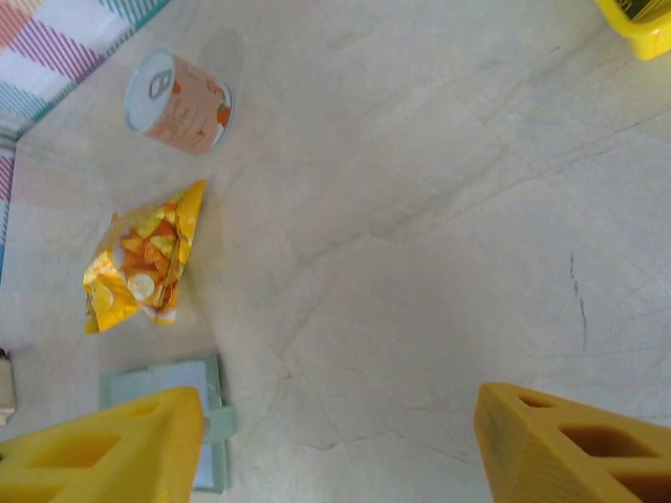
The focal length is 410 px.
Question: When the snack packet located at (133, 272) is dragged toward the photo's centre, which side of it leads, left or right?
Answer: right

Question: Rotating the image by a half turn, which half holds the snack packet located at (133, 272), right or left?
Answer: right

